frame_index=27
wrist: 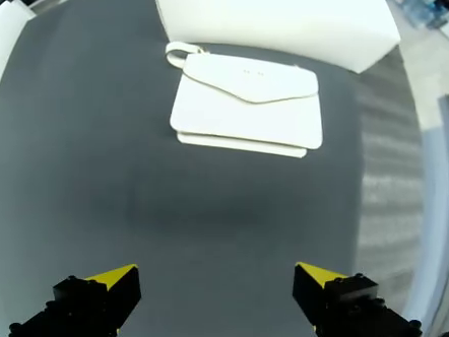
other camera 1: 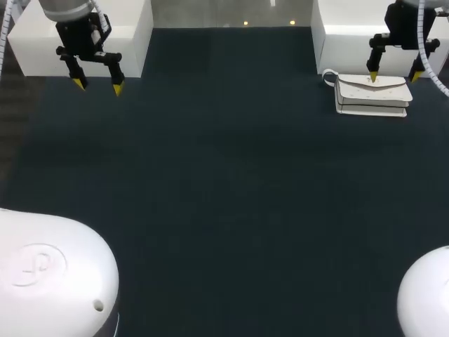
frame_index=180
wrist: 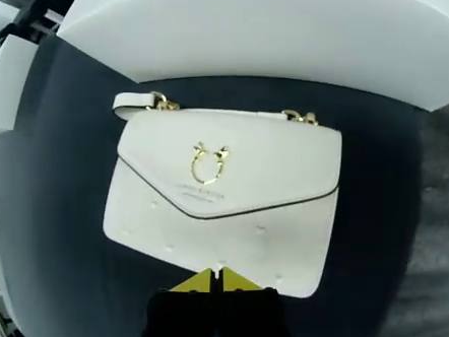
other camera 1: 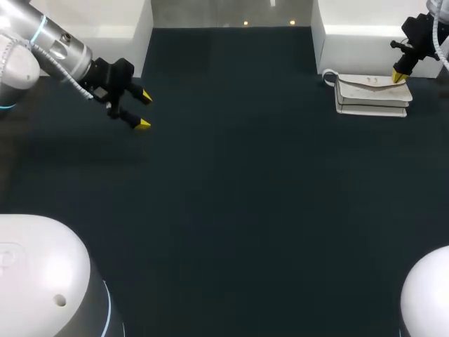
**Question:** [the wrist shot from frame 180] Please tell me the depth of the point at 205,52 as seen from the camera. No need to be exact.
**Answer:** The point at 205,52 lies at roughly 184 mm from the camera.

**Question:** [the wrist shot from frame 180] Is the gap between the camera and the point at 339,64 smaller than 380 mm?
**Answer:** Yes.

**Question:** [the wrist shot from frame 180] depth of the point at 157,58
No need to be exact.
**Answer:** The camera is separated from the point at 157,58 by 195 mm.

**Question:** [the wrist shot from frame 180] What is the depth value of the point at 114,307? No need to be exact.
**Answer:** In camera coordinates, the point at 114,307 has a depth of 247 mm.

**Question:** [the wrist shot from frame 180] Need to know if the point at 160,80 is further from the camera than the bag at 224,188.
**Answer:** Yes.

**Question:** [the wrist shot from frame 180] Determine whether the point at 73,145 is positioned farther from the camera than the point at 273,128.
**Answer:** Yes.

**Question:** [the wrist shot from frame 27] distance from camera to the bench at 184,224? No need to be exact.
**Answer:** Measured from the camera, the bench at 184,224 is 307 mm away.

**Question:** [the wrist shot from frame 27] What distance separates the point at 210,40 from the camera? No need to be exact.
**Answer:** The point at 210,40 lies at roughly 329 mm from the camera.

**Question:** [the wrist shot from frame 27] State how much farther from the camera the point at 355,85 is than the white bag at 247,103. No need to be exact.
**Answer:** From the viewpoint, the point at 355,85 is farther than the white bag at 247,103 by approximately 76 mm.

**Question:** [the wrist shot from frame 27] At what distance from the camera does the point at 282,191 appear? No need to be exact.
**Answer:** From the lens, the point at 282,191 is about 316 mm away.

